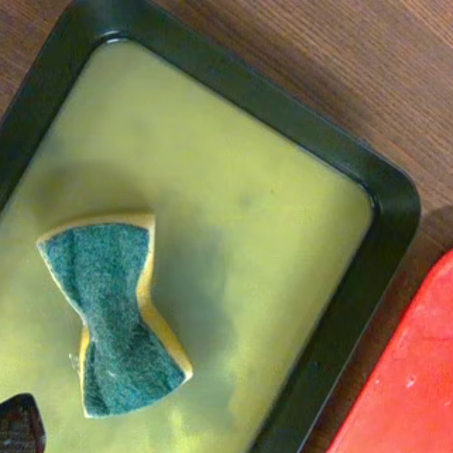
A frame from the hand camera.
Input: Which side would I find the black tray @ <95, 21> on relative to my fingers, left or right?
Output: left
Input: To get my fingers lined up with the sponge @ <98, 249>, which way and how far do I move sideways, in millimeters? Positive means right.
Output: -78
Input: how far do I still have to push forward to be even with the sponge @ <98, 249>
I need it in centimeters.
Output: 11.7
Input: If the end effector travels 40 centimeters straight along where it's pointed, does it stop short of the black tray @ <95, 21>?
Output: no
